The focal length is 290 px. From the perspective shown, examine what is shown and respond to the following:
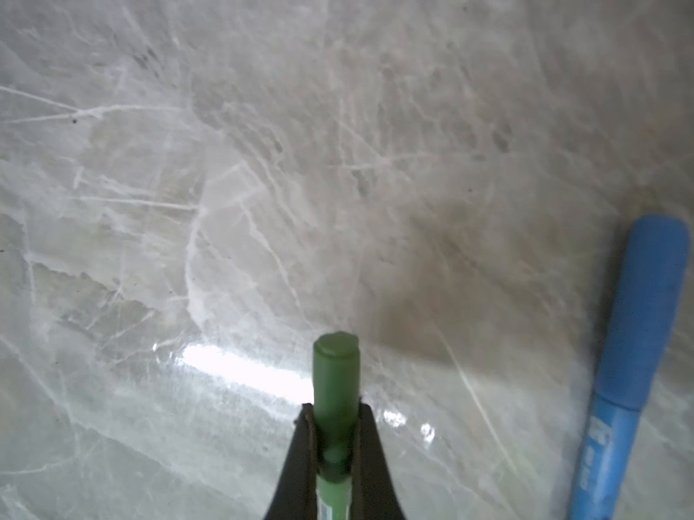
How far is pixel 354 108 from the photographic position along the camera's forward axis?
0.364ft

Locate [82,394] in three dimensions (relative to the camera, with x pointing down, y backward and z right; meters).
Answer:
(0.069, -0.149, -0.144)

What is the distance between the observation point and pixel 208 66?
0.378 ft

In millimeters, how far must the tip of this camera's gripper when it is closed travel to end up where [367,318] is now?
42

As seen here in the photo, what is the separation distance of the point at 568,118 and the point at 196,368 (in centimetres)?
17.7

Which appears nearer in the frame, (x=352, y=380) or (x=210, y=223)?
(x=352, y=380)

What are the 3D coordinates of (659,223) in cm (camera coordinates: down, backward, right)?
(-1.0, -9.6, 9.5)

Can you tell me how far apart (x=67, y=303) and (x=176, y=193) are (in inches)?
3.39

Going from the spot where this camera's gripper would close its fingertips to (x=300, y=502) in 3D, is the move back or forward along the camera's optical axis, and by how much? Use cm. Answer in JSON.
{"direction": "back", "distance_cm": 3.4}

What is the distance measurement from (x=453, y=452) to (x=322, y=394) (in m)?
0.08

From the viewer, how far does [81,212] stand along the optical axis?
13.2 centimetres

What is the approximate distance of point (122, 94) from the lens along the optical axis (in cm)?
12.2

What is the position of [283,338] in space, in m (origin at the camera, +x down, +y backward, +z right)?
(0.033, -0.128, -0.029)

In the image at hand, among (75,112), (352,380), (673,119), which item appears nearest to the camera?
(352,380)

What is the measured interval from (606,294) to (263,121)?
0.460 ft

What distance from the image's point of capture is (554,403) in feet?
0.39

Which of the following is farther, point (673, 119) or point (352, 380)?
point (673, 119)

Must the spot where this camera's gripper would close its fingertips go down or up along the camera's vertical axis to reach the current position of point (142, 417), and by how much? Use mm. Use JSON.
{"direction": "down", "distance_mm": 27}

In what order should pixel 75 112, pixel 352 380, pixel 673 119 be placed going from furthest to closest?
pixel 75 112, pixel 673 119, pixel 352 380

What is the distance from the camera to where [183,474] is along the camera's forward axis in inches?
5.78

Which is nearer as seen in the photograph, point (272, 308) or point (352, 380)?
point (352, 380)

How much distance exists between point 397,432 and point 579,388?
70 millimetres

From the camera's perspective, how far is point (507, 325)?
0.12 meters

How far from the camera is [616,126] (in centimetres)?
10.2

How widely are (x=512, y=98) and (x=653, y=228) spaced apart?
5.7cm

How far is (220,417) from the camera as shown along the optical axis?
0.14 meters

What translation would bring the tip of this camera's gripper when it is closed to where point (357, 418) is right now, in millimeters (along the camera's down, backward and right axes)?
(-7, 9, 11)
